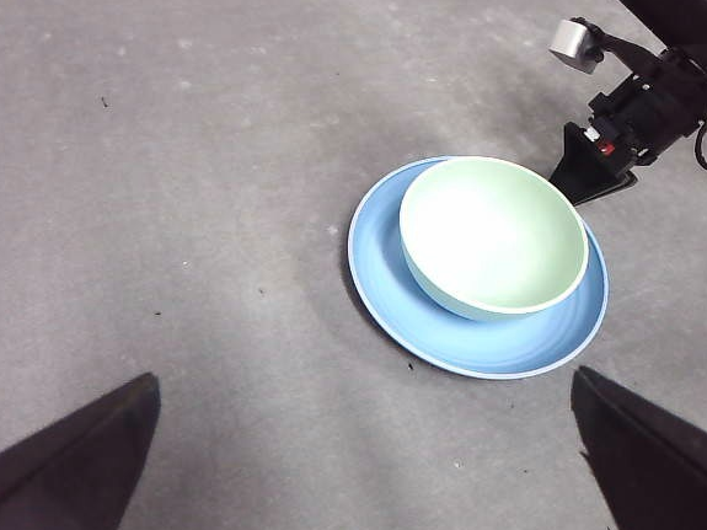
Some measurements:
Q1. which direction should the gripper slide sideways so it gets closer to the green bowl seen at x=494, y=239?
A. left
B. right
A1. B

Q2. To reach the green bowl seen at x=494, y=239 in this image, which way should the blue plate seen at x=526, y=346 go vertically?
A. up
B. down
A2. A

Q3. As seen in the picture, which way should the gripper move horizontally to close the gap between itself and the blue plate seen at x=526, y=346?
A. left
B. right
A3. B

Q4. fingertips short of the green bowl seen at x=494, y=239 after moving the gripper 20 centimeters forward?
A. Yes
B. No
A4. A

